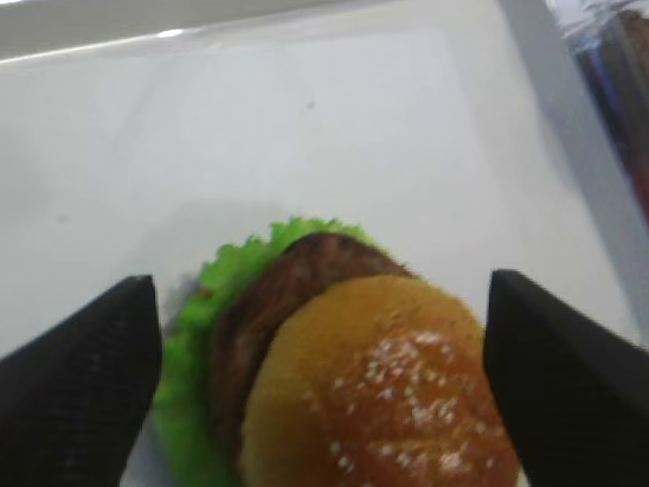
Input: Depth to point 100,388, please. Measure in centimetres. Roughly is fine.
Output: 9
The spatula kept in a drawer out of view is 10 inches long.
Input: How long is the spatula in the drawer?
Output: 10 inches
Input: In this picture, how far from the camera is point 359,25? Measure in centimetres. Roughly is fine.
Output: 27
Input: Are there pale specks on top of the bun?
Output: Yes, there are.
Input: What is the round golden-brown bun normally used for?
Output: It is used to hold the fillings of a burger or sandwich.
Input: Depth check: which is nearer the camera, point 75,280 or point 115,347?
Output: point 115,347
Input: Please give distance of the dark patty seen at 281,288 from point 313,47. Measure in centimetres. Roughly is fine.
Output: 12
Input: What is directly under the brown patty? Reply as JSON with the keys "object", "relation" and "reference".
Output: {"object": "green lettuce", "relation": "under", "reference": "brown patty"}
